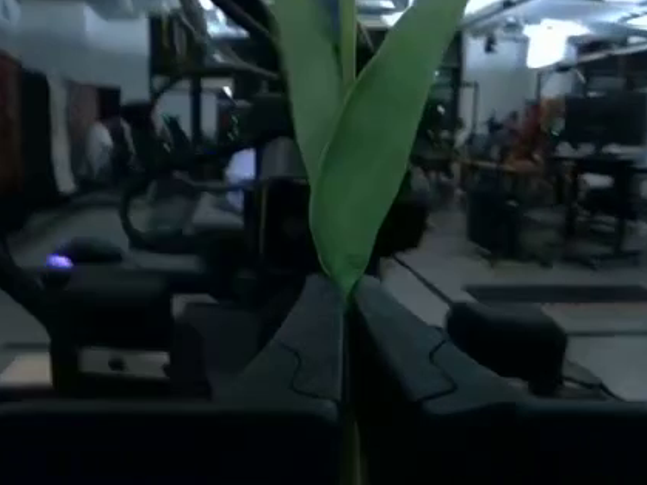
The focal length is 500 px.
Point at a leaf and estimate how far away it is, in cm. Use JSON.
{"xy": [366, 155], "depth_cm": 11.3}
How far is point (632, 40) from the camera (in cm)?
485.1
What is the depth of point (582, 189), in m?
4.466
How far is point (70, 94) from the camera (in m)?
5.027
